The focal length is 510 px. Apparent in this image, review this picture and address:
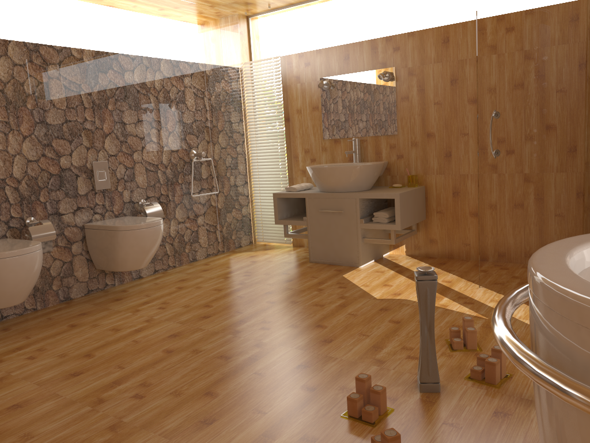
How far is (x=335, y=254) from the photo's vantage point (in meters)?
4.03

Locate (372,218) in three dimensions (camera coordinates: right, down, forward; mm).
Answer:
(585, -20, 3858)

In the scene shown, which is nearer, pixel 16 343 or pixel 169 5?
pixel 16 343

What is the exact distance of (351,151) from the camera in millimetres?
4178

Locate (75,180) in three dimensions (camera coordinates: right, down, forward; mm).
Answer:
(-1508, -283, 3514)

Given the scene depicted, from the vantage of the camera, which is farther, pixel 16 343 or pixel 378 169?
pixel 378 169

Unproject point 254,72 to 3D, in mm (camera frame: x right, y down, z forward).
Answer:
(-382, -1400, 4802)

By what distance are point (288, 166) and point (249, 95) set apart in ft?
2.62

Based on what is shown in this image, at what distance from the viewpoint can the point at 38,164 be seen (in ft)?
10.8

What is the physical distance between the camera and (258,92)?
4805 millimetres

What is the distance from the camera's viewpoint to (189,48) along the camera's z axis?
432cm

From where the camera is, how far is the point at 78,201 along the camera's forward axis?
353 centimetres

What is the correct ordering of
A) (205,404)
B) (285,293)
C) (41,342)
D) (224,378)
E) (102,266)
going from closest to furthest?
(205,404), (224,378), (41,342), (285,293), (102,266)

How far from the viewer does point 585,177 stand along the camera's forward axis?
7.52ft

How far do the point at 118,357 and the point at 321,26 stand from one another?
3.29m

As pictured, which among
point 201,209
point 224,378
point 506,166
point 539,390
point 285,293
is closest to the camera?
point 539,390

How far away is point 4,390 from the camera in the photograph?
87.0 inches

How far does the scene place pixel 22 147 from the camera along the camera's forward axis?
3.21 meters

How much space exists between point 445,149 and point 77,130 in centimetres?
267

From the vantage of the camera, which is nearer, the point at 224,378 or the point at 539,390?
the point at 539,390

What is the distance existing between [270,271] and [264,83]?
1859 mm

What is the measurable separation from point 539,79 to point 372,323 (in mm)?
1763

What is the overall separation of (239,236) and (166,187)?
1.02 meters
